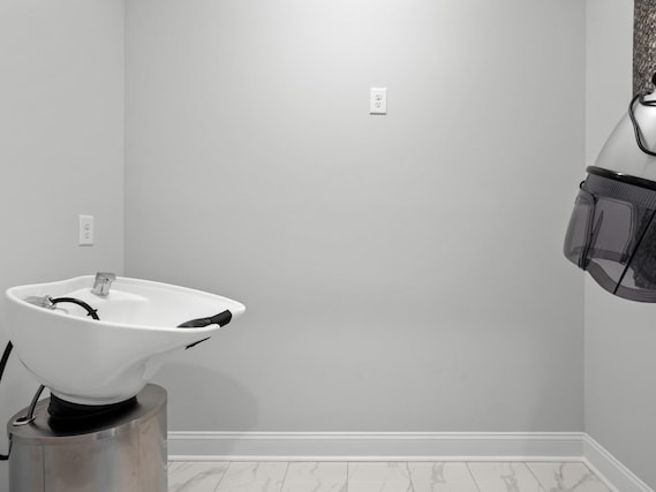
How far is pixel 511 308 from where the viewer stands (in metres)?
1.89

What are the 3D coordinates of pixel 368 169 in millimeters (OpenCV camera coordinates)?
(179, -336, 1916)

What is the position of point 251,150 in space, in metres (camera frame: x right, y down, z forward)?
(-0.34, -0.42, 1.93)

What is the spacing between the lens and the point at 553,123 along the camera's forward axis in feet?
6.18

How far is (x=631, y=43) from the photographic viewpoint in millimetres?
1582

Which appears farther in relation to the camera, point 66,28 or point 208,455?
point 208,455

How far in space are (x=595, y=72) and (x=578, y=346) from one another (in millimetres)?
1182

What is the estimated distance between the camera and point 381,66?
191cm

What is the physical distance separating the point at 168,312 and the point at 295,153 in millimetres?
868

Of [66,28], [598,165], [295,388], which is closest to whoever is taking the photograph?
[598,165]

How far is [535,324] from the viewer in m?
1.89

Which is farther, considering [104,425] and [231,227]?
[231,227]

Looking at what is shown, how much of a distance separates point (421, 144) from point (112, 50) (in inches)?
54.5

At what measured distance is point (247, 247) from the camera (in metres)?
1.93

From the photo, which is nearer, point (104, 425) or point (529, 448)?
point (104, 425)

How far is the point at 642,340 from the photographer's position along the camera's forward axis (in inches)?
59.5

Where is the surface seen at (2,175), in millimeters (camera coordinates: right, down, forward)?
(-973, -211, 1334)

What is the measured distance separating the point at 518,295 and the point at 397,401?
71 centimetres

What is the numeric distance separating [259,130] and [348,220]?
1.83ft

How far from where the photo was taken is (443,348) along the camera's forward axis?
6.25 ft

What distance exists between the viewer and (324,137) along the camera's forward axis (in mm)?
1923

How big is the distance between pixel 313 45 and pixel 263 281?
3.50 feet

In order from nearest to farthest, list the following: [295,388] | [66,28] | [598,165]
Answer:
[598,165]
[66,28]
[295,388]
